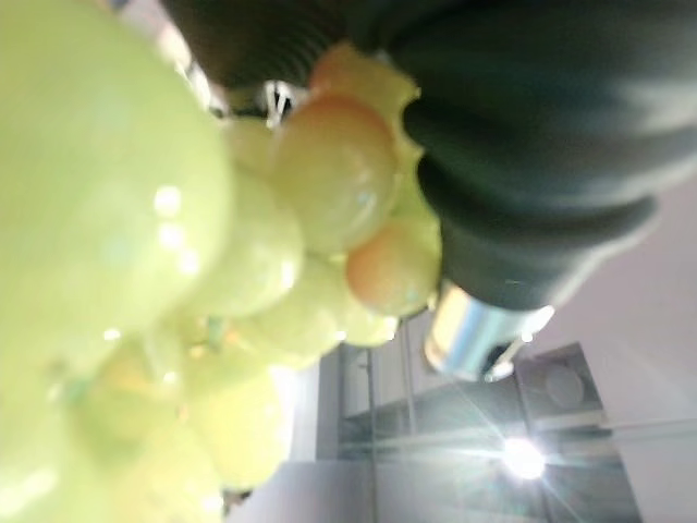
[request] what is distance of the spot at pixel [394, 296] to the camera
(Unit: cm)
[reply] 8.5 centimetres
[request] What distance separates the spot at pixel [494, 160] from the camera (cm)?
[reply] 5.0 centimetres
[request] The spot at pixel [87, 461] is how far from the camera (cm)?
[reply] 5.2 centimetres
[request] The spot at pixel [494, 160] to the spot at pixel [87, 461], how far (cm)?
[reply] 7.6 centimetres
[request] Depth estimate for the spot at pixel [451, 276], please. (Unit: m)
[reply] 0.075 metres
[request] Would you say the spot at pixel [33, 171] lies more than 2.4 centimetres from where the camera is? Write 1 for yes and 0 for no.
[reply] 1
